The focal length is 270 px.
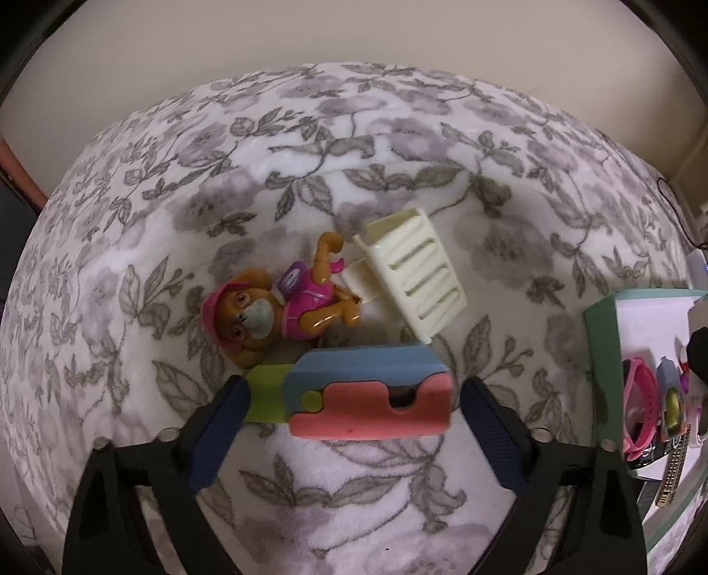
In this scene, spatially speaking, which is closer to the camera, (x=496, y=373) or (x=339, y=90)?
(x=496, y=373)

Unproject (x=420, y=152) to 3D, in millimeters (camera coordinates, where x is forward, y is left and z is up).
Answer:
(180, -52, 115)

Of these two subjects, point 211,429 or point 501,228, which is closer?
point 211,429

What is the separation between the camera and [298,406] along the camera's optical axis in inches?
4.19

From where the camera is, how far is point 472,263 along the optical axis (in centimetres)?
14.9

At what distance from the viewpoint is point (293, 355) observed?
13.6 centimetres

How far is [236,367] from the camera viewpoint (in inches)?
5.32

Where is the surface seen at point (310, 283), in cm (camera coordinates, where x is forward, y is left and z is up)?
(12.5, 2.0, 0.9)

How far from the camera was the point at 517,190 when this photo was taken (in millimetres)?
167

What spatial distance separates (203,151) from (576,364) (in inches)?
13.88

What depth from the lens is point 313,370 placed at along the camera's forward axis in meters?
0.107

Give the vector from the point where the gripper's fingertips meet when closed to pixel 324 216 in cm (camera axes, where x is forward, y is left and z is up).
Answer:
(3.5, 1.8, 9.0)

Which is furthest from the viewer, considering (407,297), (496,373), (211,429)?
(496,373)

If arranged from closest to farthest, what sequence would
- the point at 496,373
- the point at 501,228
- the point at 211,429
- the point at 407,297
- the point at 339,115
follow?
the point at 211,429 → the point at 407,297 → the point at 496,373 → the point at 501,228 → the point at 339,115

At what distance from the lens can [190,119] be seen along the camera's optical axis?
242 mm

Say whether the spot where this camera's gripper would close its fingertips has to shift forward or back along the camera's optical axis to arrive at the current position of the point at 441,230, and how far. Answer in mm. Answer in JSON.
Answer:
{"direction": "forward", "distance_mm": 27}

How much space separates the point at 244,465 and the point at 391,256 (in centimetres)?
12.6

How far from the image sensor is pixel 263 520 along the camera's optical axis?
10.5 cm

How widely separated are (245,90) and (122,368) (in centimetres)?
34.8

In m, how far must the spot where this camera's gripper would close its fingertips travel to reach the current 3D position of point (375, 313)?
0.034

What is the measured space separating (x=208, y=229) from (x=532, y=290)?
22.0 centimetres

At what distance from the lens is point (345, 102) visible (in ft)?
0.716

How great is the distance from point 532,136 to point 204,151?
1.098 ft

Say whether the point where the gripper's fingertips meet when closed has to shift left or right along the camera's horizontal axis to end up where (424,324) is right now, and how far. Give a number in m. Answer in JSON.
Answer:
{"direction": "right", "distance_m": 0.030}

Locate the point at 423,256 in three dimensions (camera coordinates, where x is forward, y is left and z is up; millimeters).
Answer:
(102, -27, 19)

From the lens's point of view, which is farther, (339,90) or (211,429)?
(339,90)

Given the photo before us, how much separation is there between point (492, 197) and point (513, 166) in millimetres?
55
